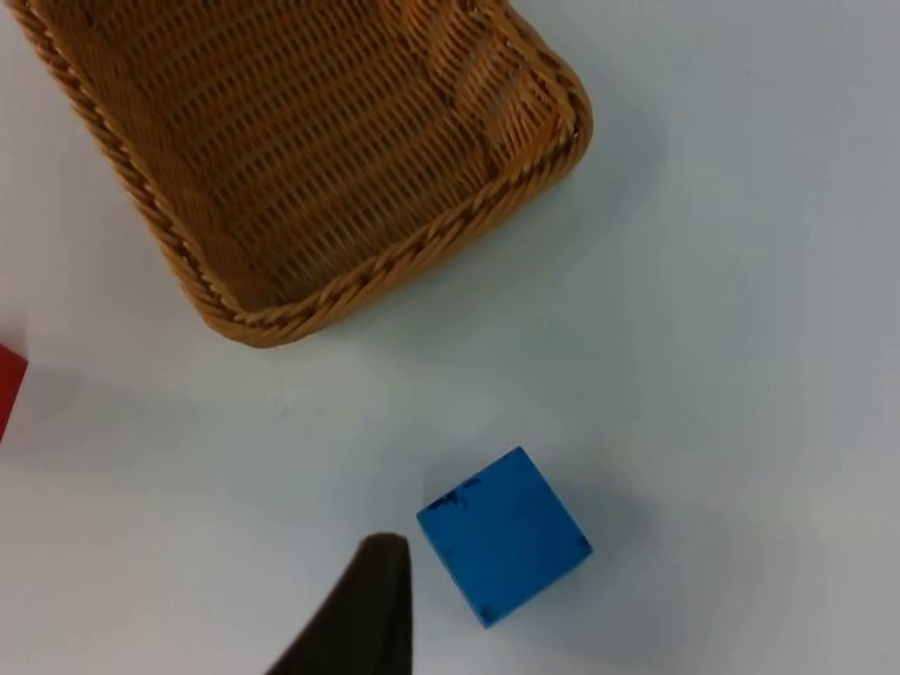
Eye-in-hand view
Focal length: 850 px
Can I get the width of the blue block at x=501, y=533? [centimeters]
4.9 centimeters

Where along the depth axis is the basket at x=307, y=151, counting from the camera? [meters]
0.427 meters

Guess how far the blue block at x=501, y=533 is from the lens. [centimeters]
32.6 centimeters

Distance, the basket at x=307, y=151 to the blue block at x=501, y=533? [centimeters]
21.8 centimeters

